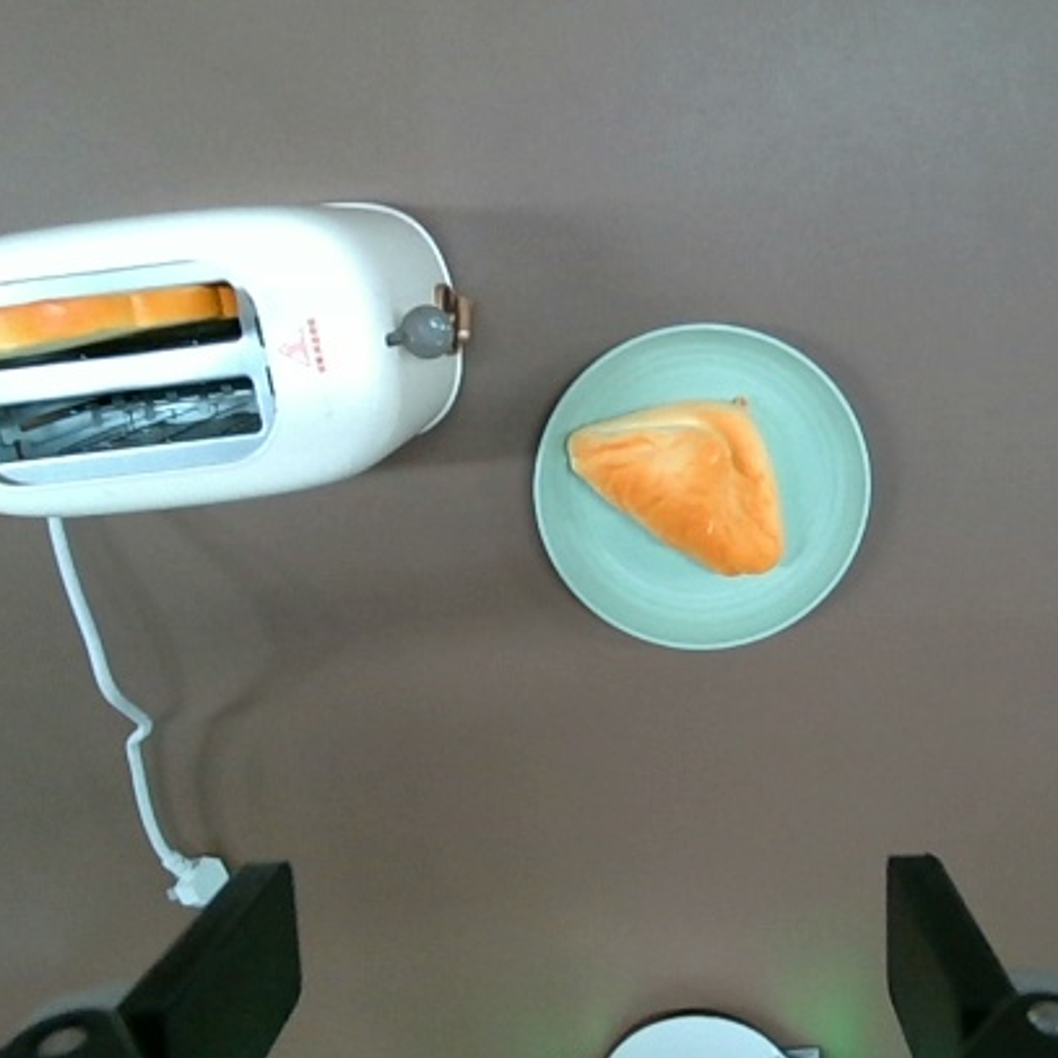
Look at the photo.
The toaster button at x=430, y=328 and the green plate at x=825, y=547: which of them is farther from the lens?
The green plate
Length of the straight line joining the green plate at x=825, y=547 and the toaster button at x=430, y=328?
0.280 m
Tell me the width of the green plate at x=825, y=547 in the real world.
0.202 m
